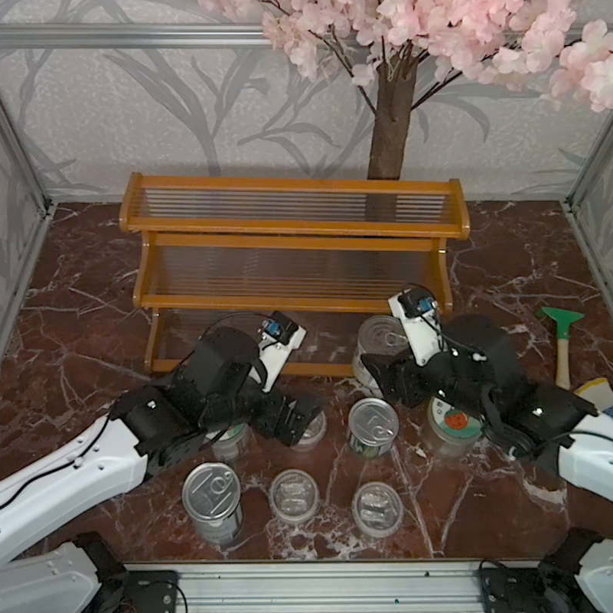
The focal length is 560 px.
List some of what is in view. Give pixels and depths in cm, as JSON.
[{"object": "green white tin can", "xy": [213, 493], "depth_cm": 73.5}]
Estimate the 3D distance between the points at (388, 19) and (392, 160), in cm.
30.7
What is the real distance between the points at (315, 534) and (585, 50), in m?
0.701
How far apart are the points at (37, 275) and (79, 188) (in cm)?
23.5
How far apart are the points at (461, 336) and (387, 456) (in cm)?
34.9
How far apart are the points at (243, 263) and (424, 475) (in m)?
0.503
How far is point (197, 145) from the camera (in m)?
1.169
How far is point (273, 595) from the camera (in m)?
0.768
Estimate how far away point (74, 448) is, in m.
0.515
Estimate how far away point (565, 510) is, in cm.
83.2
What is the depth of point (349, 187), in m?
0.840
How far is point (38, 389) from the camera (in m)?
0.952
